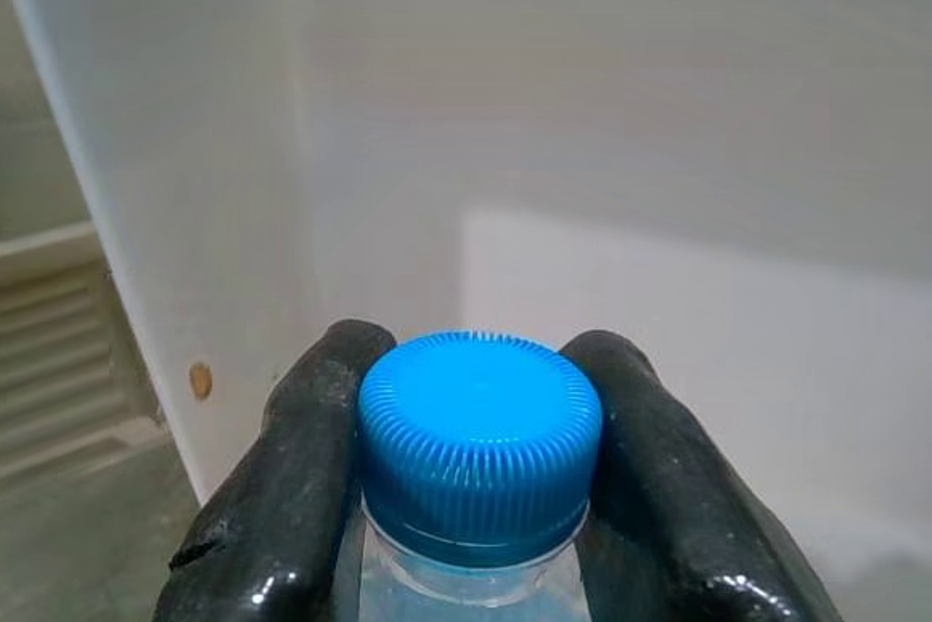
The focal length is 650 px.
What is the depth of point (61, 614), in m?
0.56
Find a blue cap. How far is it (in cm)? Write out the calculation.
Pixel: (479, 423)
Edge pixels: (363, 450), (596, 450)
Apparent size = 596 - 363 = 233 px
True size ≈ 2.6 cm
Depth = focal length × true size / apparent size = 650 × 2.6 / 233 = 7.3 cm
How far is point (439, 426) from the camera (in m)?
0.07
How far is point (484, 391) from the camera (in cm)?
7.9
